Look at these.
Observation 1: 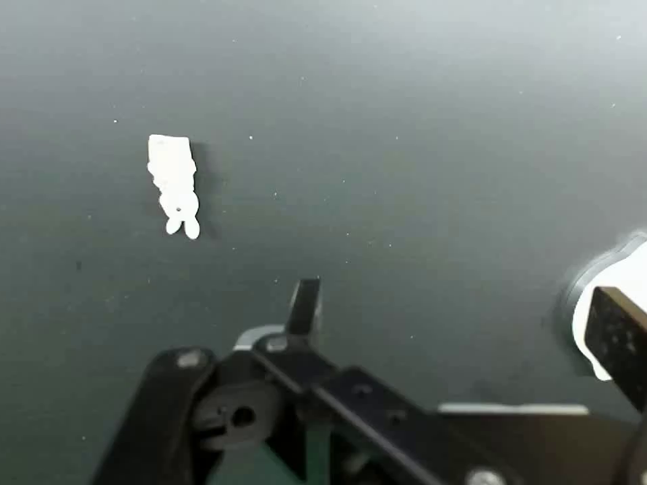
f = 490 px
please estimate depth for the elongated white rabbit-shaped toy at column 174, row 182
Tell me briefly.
Roughly 46.7 centimeters.
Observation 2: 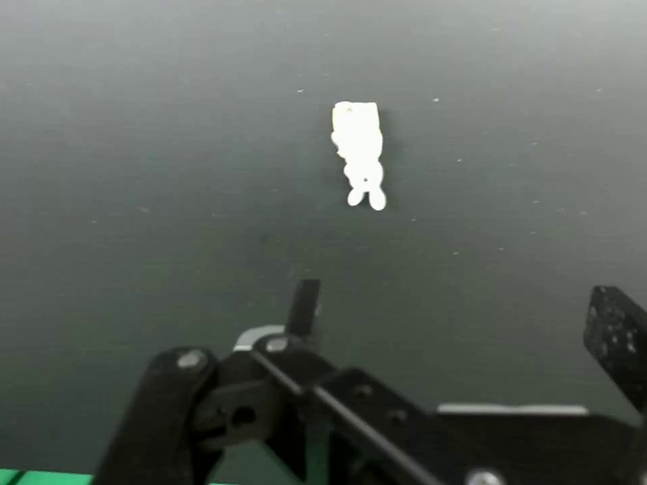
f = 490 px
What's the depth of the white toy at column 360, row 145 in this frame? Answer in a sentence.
It's 43.2 centimeters away.
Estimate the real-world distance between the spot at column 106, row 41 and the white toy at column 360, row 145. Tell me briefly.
Somewhere around 23.6 centimeters.
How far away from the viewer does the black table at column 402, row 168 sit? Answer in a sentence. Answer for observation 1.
The depth is 50.9 centimeters.
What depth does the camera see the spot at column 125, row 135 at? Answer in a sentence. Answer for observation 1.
The spot at column 125, row 135 sits about 47.6 centimeters away.
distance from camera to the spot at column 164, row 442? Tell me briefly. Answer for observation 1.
Somewhere near 8.6 centimeters.
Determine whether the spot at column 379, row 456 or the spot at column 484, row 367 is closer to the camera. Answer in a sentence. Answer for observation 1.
The nearer one is the spot at column 379, row 456.
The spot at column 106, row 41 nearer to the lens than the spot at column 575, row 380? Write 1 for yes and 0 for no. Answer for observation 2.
1
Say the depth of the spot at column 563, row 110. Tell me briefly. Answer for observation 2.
Roughly 43.2 centimeters from the viewpoint.
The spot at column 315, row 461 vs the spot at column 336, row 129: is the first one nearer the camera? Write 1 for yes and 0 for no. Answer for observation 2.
1
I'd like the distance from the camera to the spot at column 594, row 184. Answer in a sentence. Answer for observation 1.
The spot at column 594, row 184 sits about 53.5 centimeters away.
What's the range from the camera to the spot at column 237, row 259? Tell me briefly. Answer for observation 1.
About 52.5 centimeters.
